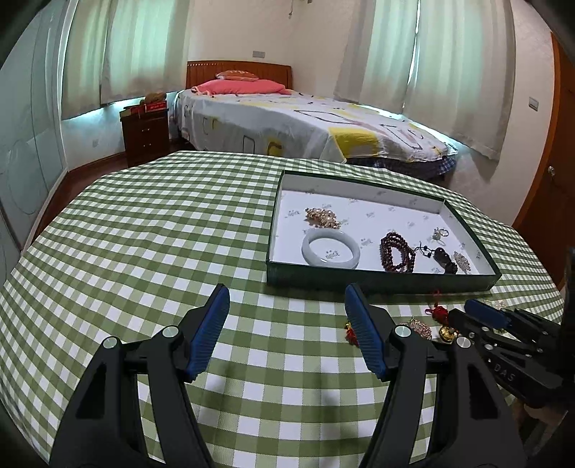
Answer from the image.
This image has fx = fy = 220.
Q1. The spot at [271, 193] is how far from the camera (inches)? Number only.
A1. 14.3

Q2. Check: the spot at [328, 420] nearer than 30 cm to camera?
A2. Yes

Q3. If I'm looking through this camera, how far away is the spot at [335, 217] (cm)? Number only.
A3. 30.6

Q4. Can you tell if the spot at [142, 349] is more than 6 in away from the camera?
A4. No

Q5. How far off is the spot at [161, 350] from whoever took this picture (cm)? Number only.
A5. 6.1

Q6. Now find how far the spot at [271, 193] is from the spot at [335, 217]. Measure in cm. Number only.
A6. 11.8

